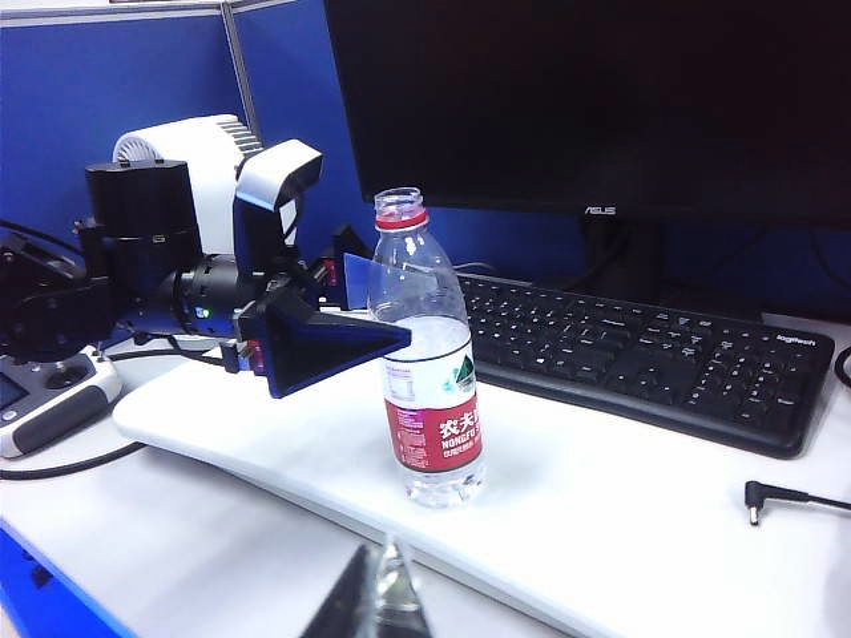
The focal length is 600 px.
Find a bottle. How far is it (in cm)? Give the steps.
Pixel: (428, 386)
Edge pixels: (394, 352), (472, 339)
Size in the image = √((472 - 394)² + (352 - 339)²) = 79 px
Real size ≈ 5.1 cm
Distance from the camera = focal length · real size / size in the image = 600 · 5.1 / 79 = 38.7 cm
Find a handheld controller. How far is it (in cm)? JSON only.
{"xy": [47, 399], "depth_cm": 67.0}
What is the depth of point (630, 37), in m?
0.49
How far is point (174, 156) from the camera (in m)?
0.75
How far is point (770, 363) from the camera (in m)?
0.50
